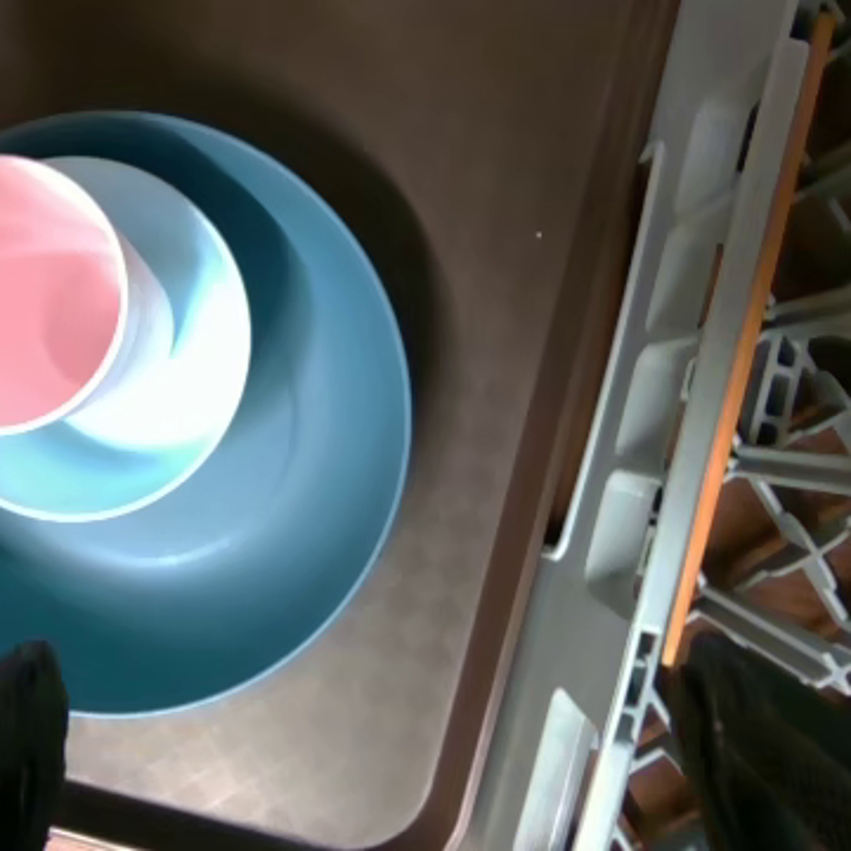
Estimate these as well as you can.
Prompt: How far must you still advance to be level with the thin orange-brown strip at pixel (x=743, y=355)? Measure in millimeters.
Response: 119

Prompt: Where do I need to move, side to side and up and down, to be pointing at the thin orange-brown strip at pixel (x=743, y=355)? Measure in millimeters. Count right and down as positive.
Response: [101, -4]

